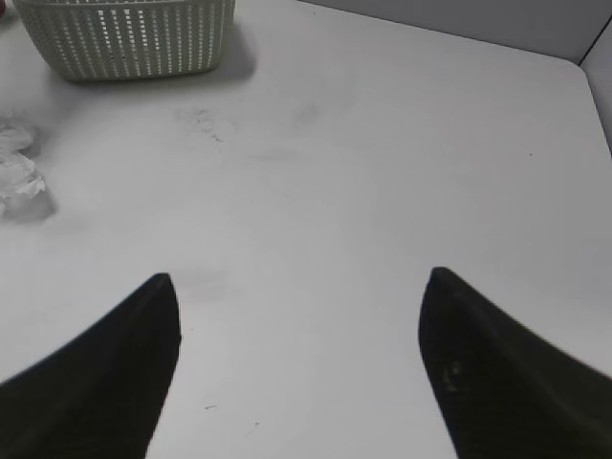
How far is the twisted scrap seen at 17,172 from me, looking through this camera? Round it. 37 centimetres
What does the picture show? A mostly bare white surface with a woven-look basket at the top left, a crumpled whitish piece at the left edge, and two dark, blurry gripper fingers at the bottom.
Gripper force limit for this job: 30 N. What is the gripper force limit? The gripper force limit is 30 N.
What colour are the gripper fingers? The gripper fingers are black.
